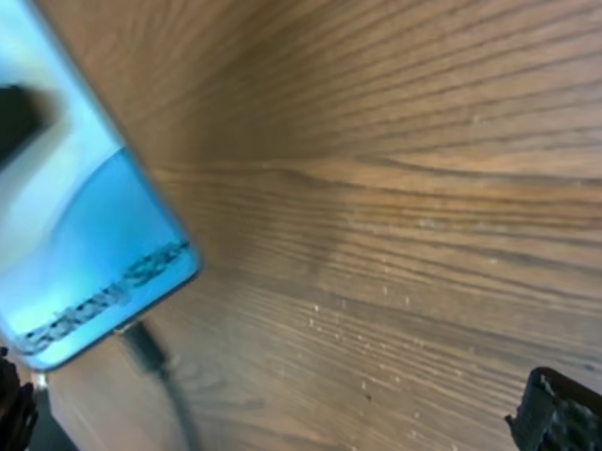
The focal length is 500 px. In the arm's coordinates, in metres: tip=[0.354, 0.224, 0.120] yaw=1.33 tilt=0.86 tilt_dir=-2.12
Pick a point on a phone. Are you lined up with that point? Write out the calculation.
Phone: at (61, 249)
Where the gripper would land if lowered straight down: (551, 262)
Offset right in the image ≈ -0.115 m
Offset up in the image ≈ 0.004 m
Image right, in the arm's axes = (cos(yaw), sin(yaw)) = (cos(1.33), sin(1.33)) = (0.238, 0.971)
Image up, in the arm's axes = (-sin(yaw), cos(yaw)) = (-0.971, 0.238)
Move = offset right * image right + offset up * image up = -0.115 * (0.238, 0.971) + 0.004 * (-0.971, 0.238) = (-0.031, -0.111) m
Goal = tip + move = (0.354, 0.224) + (-0.031, -0.111) = (0.323, 0.113) m
Distance to move = sqrt((-0.031)^2 + (-0.111)^2) = 0.115 m
Lined up (within 0.02 m)? 0.115 >= 0.02, so no
